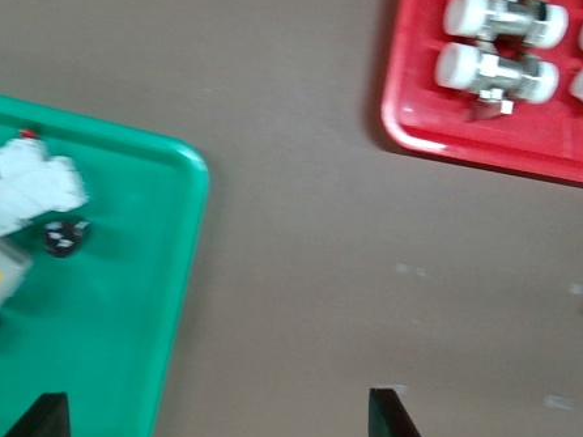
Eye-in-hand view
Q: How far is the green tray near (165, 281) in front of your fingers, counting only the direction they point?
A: ~0.295 meters
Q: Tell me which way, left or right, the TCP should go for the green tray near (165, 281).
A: Left
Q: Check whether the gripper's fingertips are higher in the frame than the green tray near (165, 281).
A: No
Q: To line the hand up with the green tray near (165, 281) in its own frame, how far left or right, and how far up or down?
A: 0.071 meters to the left, then 0.030 meters down
